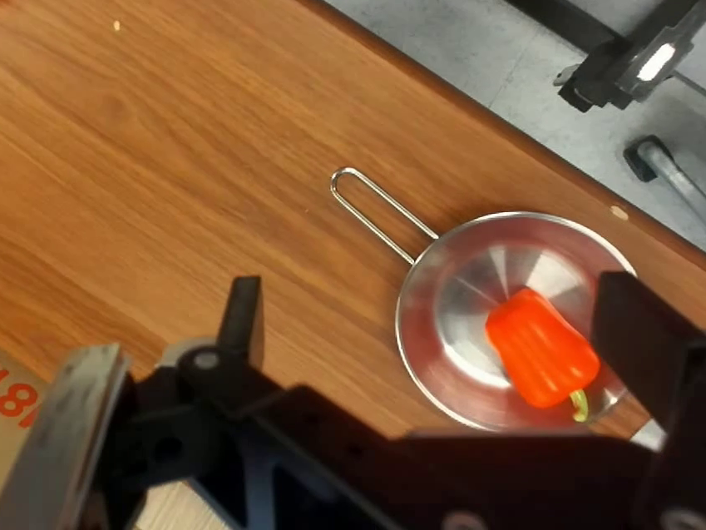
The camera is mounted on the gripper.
Q1. What width must the gripper clear to close on the pepper located at <549, 358>, in cm? Roughly is fine.
A1. It measures about 5 centimetres.

Q2. What would a ruler say the pepper located at <549, 358> is, lengthwise, in cm? Roughly is fine.
A2. Roughly 7 centimetres.

Q3. Distance between the silver pan located at <515, 250> and the pepper located at <549, 358> please
(in cm) Roughly is fine.
A3. It's about 6 centimetres.

Q4. depth from camera for the silver pan located at <515, 250>
(in cm) Roughly is fine.
A4. Roughly 36 centimetres from the viewpoint.

Q5. What distance separates the pepper located at <549, 358> from the camera, in cm? Roughly is fine.
A5. Its depth is about 34 centimetres.

